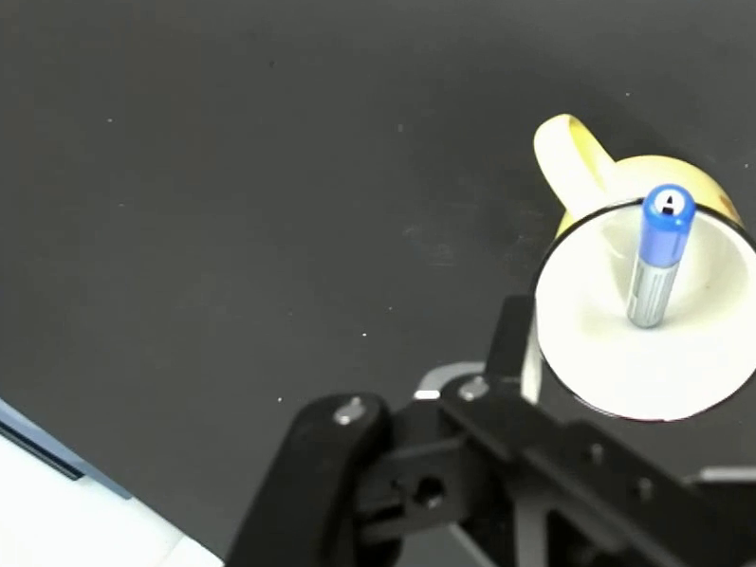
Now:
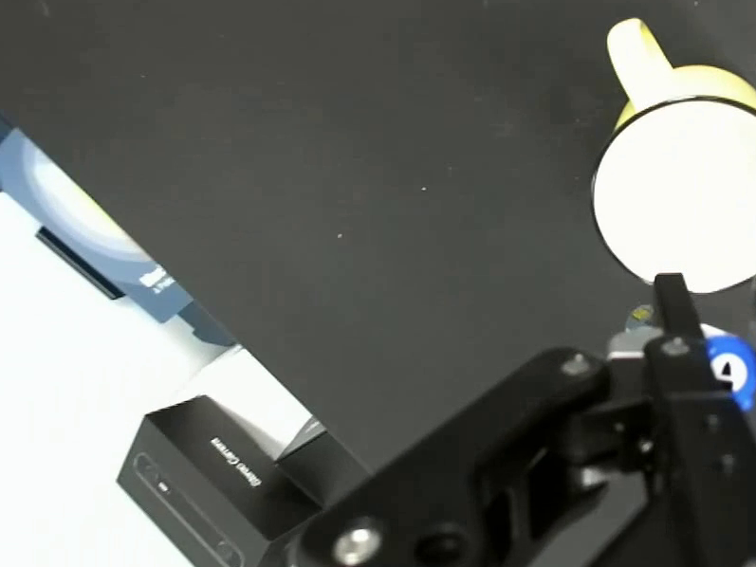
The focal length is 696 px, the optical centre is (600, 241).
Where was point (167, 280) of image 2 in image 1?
hidden
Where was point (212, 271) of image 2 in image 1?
[143, 455]
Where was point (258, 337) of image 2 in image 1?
[203, 521]
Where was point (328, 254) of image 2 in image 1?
[269, 418]
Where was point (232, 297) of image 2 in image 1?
[169, 481]
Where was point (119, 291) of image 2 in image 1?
[78, 471]
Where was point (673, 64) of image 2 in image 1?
[615, 156]
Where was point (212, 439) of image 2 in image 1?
out of view
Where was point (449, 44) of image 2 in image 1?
[367, 173]
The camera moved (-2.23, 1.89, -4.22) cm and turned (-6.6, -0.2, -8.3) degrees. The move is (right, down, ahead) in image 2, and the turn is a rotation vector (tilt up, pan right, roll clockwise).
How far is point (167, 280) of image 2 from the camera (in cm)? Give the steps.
In image 1: hidden, so can't triangulate
Depth: about 81.0 cm
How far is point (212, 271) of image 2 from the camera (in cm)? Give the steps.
In image 1: (143, 455)
Lens distortion: small
With the camera's turn undone = (143, 455) rotated by (6.6, 0.2, 8.3) degrees = (137, 304)
Parallax in x = 137 - 212 = -75 px
Pixels from centre = 137 - 600 = -463 px
Depth = (focal length * move right - pixels from centre * move ahead) / parallax = (696 * (-2.23) - (-463) * (-4.22)) / (-75) = (-1552.08 - 1953.86) / (-75) = -3505.94 / (-75) = 46.7 cm
